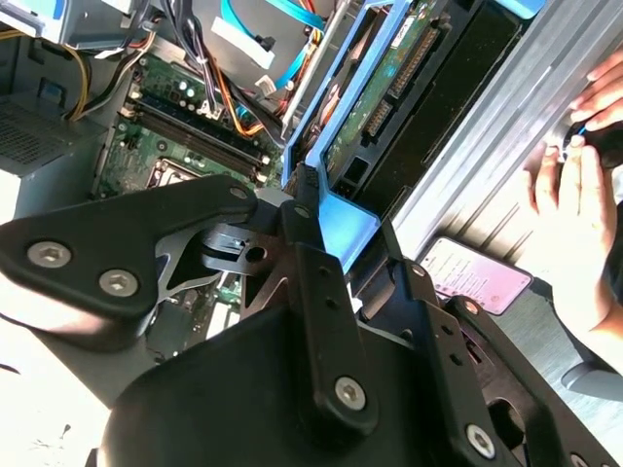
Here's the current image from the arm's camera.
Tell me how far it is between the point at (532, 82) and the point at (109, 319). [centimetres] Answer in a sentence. The estimated distance from the point at (109, 319) to the point at (532, 82) is 47.5 centimetres.
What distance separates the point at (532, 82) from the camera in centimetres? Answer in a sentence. The point at (532, 82) sits 41.0 centimetres from the camera.
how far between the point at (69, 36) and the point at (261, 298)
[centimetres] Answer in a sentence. Measured point to point, the point at (69, 36) and the point at (261, 298) are 24.9 centimetres apart.
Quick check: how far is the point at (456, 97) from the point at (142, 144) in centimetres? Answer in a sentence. The point at (142, 144) lies at a distance from the point at (456, 97) of about 37.2 centimetres.
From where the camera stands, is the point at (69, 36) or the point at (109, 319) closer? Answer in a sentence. In this photo, of the point at (69, 36) and the point at (109, 319), the one closer to the camera is the point at (109, 319).
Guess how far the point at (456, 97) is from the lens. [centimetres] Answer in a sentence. The estimated depth of the point at (456, 97) from the camera is 12.1 centimetres.
